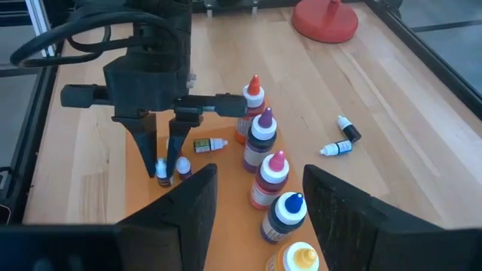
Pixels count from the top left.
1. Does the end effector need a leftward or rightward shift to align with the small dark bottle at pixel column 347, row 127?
right
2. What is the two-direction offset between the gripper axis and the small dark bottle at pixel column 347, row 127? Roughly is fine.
16 cm right, 7 cm down
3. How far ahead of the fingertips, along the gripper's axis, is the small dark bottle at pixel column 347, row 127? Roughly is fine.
27 cm
